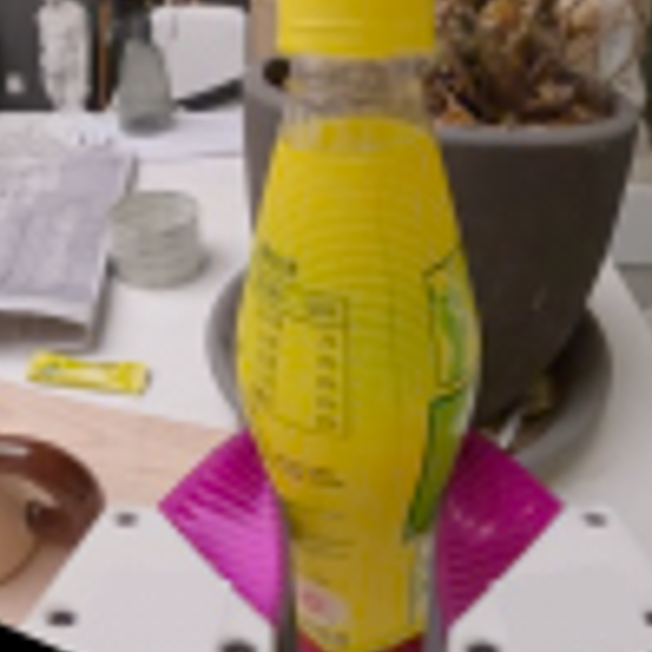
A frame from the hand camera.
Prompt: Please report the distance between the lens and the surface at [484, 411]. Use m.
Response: 0.333 m

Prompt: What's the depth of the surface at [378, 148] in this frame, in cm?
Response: 8.5 cm

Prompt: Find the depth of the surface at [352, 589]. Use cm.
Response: 14.1 cm

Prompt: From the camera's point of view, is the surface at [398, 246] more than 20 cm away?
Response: No

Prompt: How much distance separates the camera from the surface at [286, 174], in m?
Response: 0.092 m

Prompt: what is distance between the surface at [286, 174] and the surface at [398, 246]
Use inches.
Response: 0.9 in

